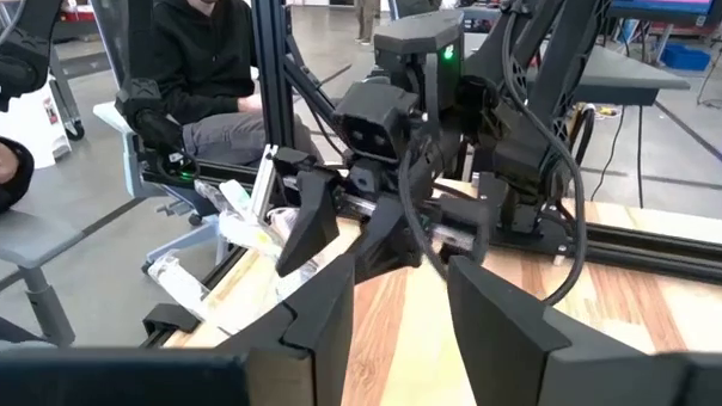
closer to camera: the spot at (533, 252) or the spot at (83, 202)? The spot at (533, 252).
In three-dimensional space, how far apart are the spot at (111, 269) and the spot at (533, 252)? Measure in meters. 1.8 metres.
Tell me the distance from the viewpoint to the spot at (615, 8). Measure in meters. 0.8 metres.
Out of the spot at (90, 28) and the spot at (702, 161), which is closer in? The spot at (702, 161).
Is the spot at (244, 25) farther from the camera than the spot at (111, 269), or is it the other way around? The spot at (111, 269).
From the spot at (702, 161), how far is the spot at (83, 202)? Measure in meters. 4.2 metres.
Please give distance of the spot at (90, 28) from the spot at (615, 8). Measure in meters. 4.2 metres.
